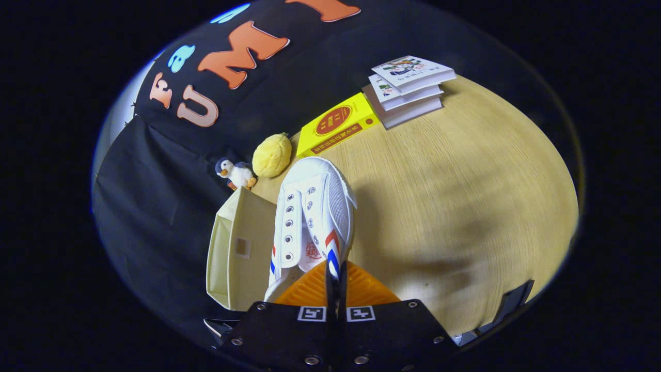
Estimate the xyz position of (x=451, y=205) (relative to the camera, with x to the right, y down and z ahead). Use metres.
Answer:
(0.167, 0.022, 0.205)

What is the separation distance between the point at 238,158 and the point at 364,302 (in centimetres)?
122.9

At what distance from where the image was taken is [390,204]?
281 mm

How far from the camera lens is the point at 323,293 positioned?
3.51 inches

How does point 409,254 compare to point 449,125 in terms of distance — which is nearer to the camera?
point 409,254

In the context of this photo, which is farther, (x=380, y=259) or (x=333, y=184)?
(x=380, y=259)

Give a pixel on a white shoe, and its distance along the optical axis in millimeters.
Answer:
[315, 217], 145 millimeters

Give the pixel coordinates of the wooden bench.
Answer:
(465, 206)

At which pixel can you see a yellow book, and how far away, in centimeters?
(338, 129), 43.4 centimeters

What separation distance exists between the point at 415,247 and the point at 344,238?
0.143 meters

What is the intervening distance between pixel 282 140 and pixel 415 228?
0.534 metres

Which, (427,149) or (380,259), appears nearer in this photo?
(380,259)

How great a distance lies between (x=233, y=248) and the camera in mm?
222

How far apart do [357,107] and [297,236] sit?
1.480 ft

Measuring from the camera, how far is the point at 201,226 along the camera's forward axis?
2.931ft

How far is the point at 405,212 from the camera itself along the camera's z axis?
254 millimetres

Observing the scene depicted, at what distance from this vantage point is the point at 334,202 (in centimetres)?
14.6

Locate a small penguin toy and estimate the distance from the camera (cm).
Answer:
[236, 174], 69.7 cm

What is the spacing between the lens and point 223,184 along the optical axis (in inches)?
42.38

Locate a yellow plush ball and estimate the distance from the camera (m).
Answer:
(272, 155), 0.531 m

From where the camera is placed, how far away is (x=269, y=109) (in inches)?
26.61

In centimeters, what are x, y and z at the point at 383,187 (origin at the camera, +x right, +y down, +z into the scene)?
(8.8, -1.2, 30.7)
